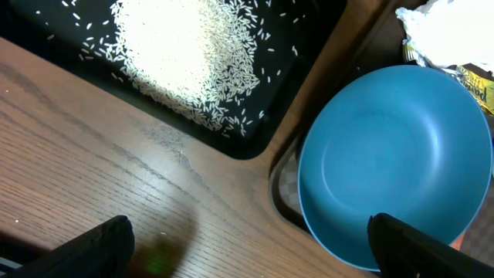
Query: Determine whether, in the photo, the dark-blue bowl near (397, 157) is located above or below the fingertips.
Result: Above.
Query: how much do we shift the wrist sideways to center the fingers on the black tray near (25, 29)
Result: 19.9 centimetres to the left.
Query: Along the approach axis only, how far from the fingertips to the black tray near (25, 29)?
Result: 17.1 centimetres.
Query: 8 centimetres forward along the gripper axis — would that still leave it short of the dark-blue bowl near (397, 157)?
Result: Yep.
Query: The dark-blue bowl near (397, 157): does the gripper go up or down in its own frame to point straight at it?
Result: Down.
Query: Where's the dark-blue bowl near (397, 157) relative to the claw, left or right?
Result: Right.
